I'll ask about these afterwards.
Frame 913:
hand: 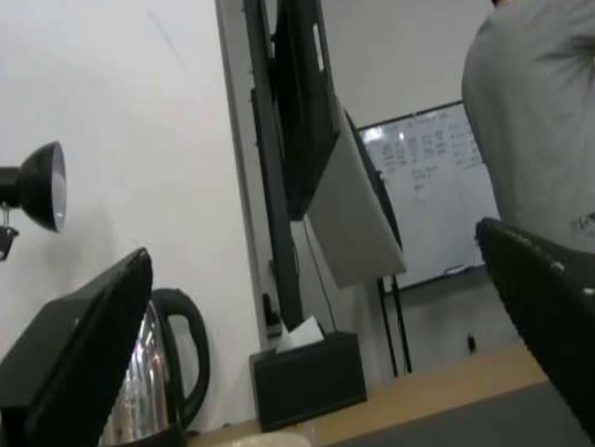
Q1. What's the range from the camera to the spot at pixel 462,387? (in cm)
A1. 69.2

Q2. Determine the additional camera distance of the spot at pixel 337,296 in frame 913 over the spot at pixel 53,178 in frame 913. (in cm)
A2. 254.4

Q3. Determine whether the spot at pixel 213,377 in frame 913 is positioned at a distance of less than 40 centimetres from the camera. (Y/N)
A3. N.

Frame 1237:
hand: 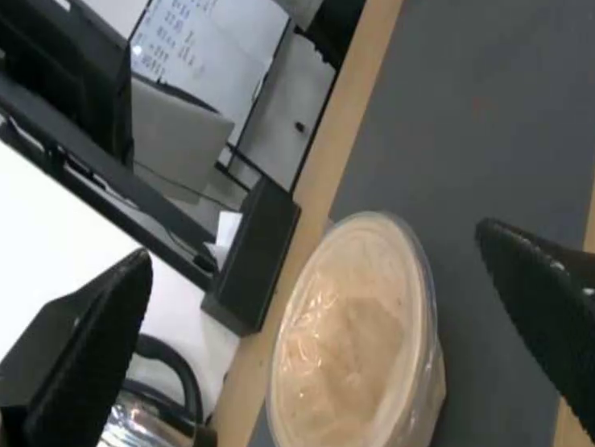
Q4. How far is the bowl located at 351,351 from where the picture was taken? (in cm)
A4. 32.5

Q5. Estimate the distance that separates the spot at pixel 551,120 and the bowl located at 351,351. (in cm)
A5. 19.6

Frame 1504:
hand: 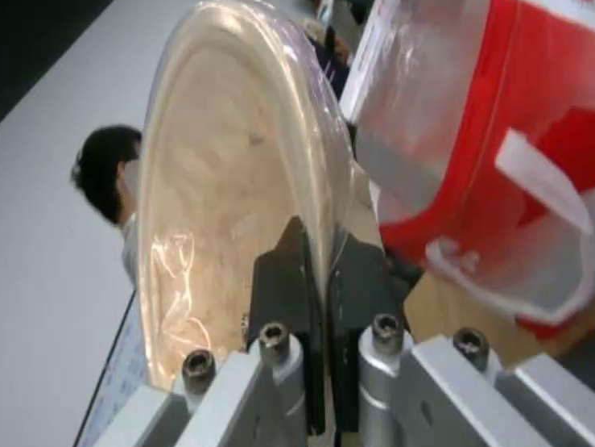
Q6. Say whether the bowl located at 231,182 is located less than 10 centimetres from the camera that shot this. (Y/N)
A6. N.

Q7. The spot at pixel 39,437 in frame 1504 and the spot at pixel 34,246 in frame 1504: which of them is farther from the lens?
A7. spot at pixel 34,246 in frame 1504

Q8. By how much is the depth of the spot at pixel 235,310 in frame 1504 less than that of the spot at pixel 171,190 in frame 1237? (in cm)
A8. 179.8

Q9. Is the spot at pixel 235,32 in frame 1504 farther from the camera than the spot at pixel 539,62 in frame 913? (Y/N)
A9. N.

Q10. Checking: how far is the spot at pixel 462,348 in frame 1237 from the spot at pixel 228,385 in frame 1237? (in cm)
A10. 49.5

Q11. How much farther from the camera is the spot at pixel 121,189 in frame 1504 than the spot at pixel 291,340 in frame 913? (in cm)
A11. 41.2

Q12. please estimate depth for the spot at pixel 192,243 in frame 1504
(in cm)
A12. 20.4

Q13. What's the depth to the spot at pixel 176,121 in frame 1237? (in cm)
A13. 174.0

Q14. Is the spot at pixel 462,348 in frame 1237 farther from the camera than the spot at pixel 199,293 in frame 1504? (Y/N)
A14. Y.

